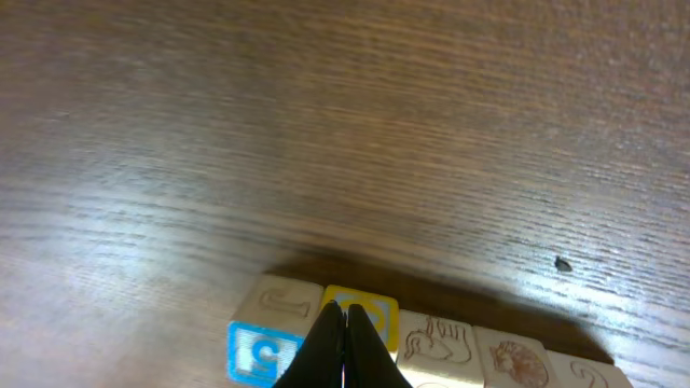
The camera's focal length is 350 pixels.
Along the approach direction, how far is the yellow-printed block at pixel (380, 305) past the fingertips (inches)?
1.3 in

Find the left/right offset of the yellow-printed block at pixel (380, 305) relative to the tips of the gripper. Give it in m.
Right 0.015 m

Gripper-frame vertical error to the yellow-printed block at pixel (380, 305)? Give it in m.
Down 0.025 m

